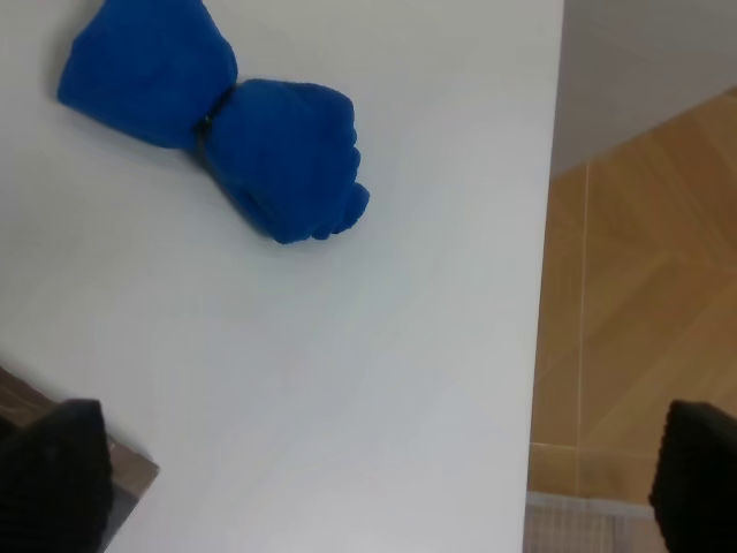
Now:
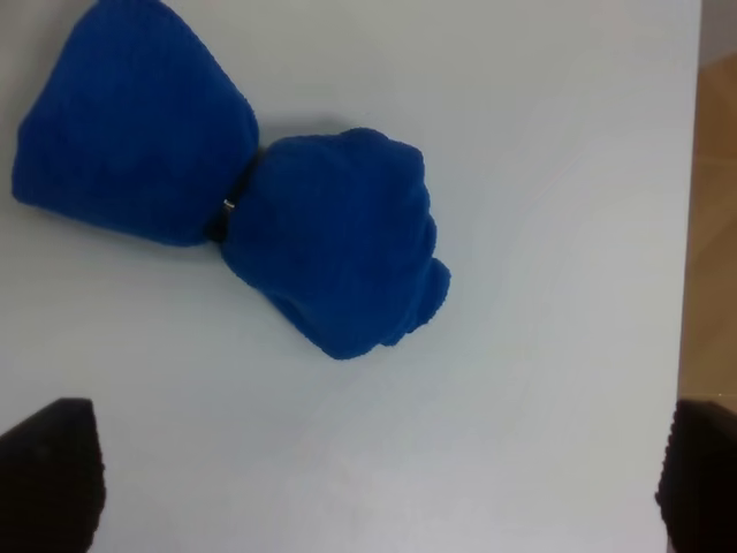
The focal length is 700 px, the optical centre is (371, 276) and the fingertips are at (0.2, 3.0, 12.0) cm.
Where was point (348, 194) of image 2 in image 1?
[300, 118]
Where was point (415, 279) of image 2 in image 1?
[342, 187]
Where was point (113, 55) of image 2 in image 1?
[144, 3]
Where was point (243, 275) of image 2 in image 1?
[217, 169]
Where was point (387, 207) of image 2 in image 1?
[326, 133]
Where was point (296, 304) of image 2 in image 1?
[254, 195]
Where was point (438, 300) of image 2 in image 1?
[359, 210]
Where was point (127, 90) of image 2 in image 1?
[151, 25]
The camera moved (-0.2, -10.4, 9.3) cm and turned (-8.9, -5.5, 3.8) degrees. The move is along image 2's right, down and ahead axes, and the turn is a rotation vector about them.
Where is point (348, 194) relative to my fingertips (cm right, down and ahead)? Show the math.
Match in image 1: (300, 118)
Lens distortion: small
With the camera's turn undone = (300, 118) rotated by (8.9, 5.5, -3.8) degrees = (351, 3)
Parallax in y = 3 - 194 = -191 px
Pixels from centre = 3 - 276 = -273 px
Depth = (focal length * move down - pixels from centre * move ahead) / parallax = (700 * (-10.4) - (-273) * 9.3) / (-191) = (-7280 - (-2538.9)) / (-191) = -4741.1 / (-191) = 24.8 cm
Right of the camera = (x - centre x) * depth / focal length = (348 - 371) * 24.8 / 700 = -0.8 cm
Down from the camera = (y - centre y) * depth / focal length = (194 - 276) * 24.8 / 700 = -2.9 cm
Offset = (right, down, depth) - fingertips = (-0.8, -2.9, 24.8) - (0.2, 3.0, 12.0) = (-1.0, -5.9, 12.8) cm
Between the fingers? no
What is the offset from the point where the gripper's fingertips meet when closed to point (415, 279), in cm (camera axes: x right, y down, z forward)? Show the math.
Match in image 1: (342, 187)
Lens distortion: small
With the camera's turn undone = (342, 187) rotated by (8.9, 5.5, -3.8) degrees = (400, 73)
Parallax in y = 73 - 279 = -206 px
Pixels from centre = 73 - 276 = -203 px
Depth = (focal length * move down - pixels from centre * move ahead) / parallax = (700 * (-10.4) - (-203) * 9.3) / (-206) = (-7280 - (-1887.9)) / (-206) = -5392.1 / (-206) = 26.2 cm
Right of the camera = (x - centre x) * depth / focal length = (415 - 371) * 26.2 / 700 = 1.6 cm
Down from the camera = (y - centre y) * depth / focal length = (279 - 276) * 26.2 / 700 = 0.1 cm
Offset = (right, down, depth) - fingertips = (1.6, 0.1, 26.2) - (0.2, 3.0, 12.0) = (1.4, -2.9, 14.2) cm
Between the fingers? no
